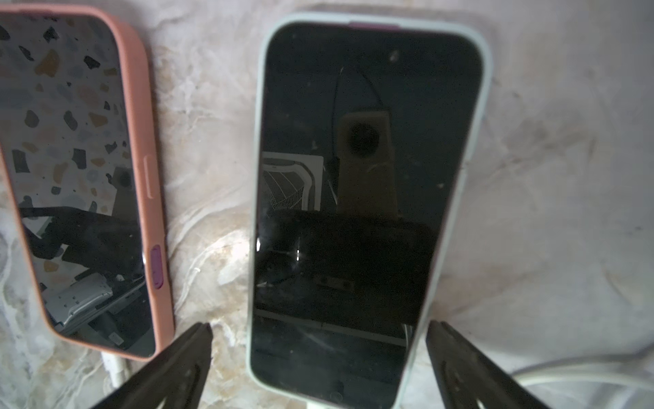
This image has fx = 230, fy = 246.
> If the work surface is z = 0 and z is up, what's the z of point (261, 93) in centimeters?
Roughly 0.0 cm.
